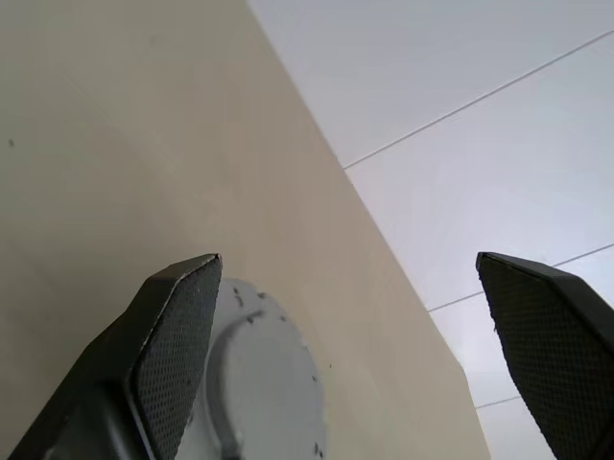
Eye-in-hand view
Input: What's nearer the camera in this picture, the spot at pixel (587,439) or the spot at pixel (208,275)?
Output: the spot at pixel (587,439)
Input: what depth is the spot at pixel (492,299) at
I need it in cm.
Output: 9.5 cm
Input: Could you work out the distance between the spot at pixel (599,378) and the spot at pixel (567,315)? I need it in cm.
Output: 1.1 cm
